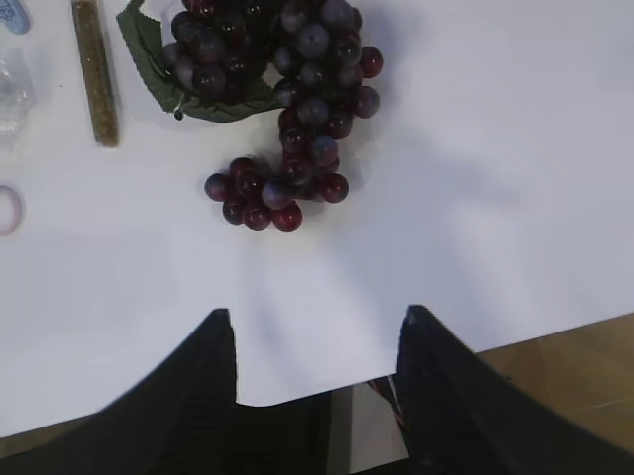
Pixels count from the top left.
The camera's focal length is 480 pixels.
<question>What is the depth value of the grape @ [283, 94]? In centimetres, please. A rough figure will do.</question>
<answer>29 centimetres</answer>
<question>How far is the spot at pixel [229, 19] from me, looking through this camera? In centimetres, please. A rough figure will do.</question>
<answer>28 centimetres</answer>
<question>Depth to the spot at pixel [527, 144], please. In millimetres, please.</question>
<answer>306 millimetres</answer>
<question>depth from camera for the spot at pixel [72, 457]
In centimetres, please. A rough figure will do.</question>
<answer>6 centimetres</answer>
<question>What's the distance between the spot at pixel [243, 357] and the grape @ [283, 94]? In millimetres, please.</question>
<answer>174 millimetres</answer>
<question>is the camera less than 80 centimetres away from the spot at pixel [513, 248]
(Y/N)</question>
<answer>Y</answer>
